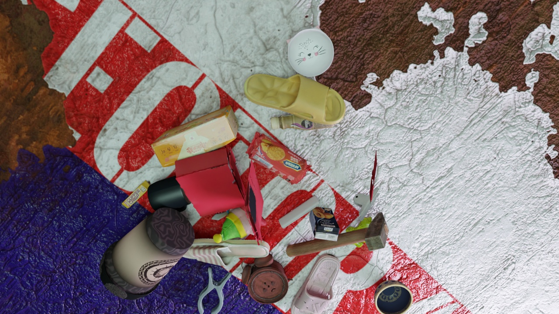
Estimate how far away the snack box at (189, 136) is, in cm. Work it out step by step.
Edges: (155, 154), (237, 120)
Real span ≈ 22.4 cm
Span in the image = sqrt((237 - 155)^2 + (154 - 120)^2) = 89 px
Focal length ≈ 400 px
Distance from the camera = focal length * real span / span in the image = 400 * 22.4 / 89 = 100.7 cm
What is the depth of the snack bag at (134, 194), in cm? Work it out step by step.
Edges: (124, 206), (149, 182)
Real span ≈ 9.7 cm
Span in the image = sqrt((149 - 124)^2 + (206 - 182)^2) = 35 px
Distance from the camera = focal length * real span / span in the image = 400 * 9.7 / 35 = 110.9 cm
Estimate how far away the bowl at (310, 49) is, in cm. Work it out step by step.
Edges: (311, 28), (311, 77)
Real span ≈ 12.3 cm
Span in the image = 77 - 28 = 49 px
Distance from the camera = focal length * real span / span in the image = 400 * 12.3 / 49 = 100.4 cm
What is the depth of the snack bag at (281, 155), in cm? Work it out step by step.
Edges: (251, 143), (305, 174)
Real span ≈ 16.8 cm
Span in the image = sqrt((305 - 251)^2 + (174 - 143)^2) = 62 px
Distance from the camera = focal length * real span / span in the image = 400 * 16.8 / 62 = 108.4 cm
